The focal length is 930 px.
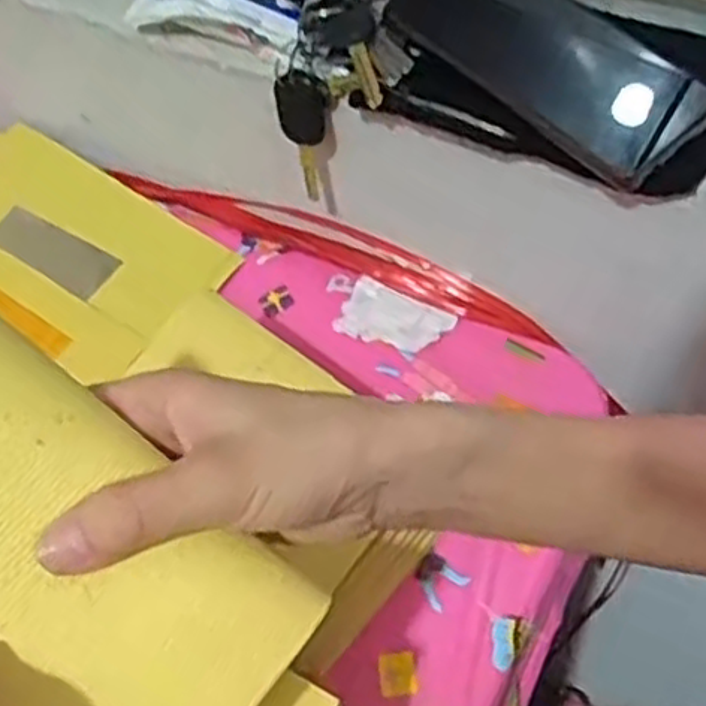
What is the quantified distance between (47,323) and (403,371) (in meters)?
0.236

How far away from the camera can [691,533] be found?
1.177 ft

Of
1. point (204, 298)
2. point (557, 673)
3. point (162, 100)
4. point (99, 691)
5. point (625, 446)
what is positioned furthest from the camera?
point (557, 673)

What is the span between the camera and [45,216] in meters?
0.656

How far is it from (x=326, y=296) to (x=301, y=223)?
0.059m

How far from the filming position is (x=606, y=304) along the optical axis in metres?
0.531

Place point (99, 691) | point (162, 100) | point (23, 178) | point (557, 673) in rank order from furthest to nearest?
point (557, 673), point (23, 178), point (162, 100), point (99, 691)

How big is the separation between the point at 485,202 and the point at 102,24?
0.884 ft

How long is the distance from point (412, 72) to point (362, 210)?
0.368 ft

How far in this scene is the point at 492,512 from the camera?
13.19 inches

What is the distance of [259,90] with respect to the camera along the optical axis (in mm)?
552

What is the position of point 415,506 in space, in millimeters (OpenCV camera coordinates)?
(22, 53, 323)

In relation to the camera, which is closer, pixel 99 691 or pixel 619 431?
pixel 99 691

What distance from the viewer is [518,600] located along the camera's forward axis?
47.2 cm

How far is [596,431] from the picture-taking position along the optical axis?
0.349m

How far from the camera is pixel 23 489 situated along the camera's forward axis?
0.943 ft

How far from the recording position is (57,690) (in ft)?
0.890

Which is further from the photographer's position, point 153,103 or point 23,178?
point 23,178

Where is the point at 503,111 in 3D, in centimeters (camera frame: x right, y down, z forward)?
(7.6, -12.2, 46.6)

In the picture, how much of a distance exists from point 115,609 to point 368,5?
364mm

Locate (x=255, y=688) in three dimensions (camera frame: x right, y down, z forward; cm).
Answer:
(-3.1, 10.5, 29.1)

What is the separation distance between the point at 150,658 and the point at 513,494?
136mm
